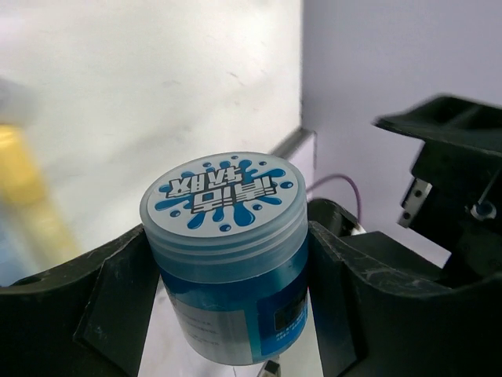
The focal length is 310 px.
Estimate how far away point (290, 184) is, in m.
0.116
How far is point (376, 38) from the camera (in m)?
0.545
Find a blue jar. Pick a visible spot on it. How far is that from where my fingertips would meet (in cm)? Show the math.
Where the fingertips would meet: pixel (234, 226), depth ≈ 14.9 cm
Blue jar: pixel (227, 259), depth ≈ 9.6 cm
Forward = object depth - fingertip depth = 9.6 - 14.9 = -5.3 cm
Right of the fingertips ≈ 0.0 cm
Down from the fingertips ≈ 0.4 cm
Total distance = √(forward² + right² + down²) = √((-5.3)² + 0.0² + 0.4²) = 5.3 cm
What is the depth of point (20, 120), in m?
0.182
